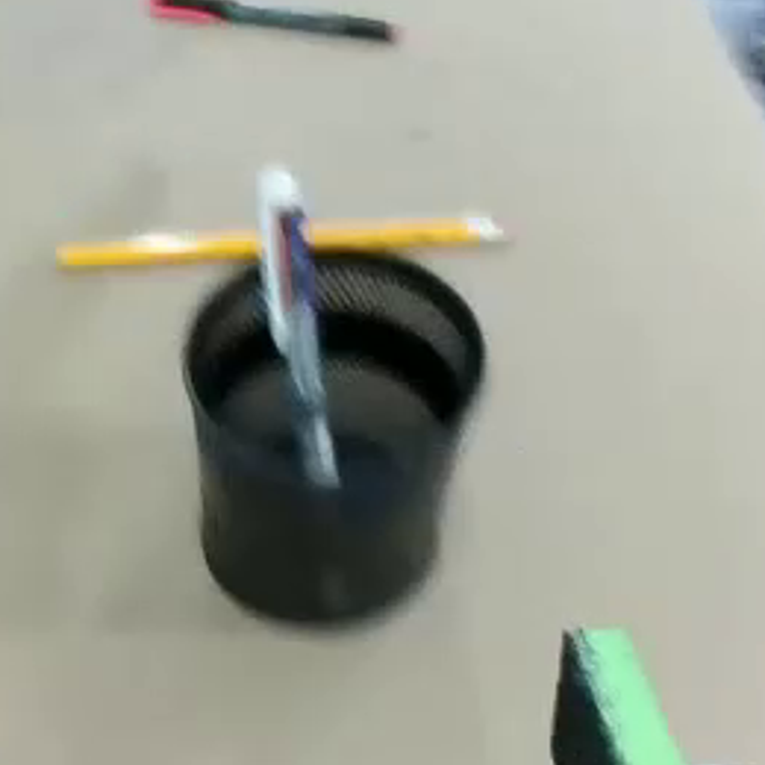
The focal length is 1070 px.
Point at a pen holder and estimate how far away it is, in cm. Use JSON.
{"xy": [307, 551], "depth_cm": 30.3}
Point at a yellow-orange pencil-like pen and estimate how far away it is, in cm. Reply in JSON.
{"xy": [451, 230], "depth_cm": 43.4}
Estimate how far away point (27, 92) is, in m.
0.498
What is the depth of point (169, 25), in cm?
52.7
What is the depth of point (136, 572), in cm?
35.5
